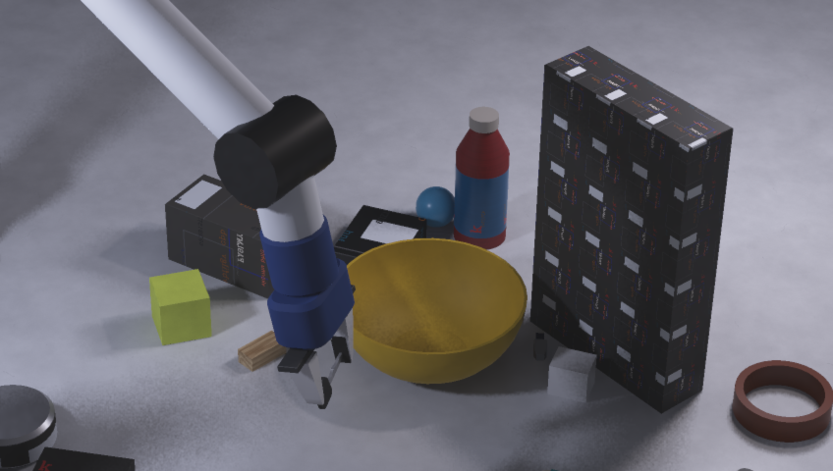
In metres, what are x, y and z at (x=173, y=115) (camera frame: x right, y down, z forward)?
(-0.276, -0.136, 2.413)

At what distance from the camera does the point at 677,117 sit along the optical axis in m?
1.865

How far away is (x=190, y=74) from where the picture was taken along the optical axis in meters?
1.704

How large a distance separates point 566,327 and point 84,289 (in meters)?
0.486

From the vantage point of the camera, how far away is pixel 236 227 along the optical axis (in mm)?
2111

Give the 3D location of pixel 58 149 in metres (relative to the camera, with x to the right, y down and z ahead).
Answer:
(-0.396, -0.095, 2.351)

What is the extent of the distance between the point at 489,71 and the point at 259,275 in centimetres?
51.0

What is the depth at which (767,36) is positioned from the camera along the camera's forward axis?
8.459 feet

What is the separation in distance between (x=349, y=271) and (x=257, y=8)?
0.657 m

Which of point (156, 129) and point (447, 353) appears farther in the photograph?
point (156, 129)

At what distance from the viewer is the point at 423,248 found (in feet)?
6.881

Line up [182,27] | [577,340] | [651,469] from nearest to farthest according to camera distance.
[182,27], [651,469], [577,340]

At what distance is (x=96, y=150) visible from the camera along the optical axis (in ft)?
7.711

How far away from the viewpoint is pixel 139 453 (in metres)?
1.937

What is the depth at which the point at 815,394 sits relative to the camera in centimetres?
201.0

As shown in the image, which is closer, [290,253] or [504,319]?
[290,253]

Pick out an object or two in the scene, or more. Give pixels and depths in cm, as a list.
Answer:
- box (217, 235): 212.4 cm
- key (328, 381): 182.1 cm

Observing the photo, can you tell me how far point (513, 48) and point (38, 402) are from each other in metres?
0.849
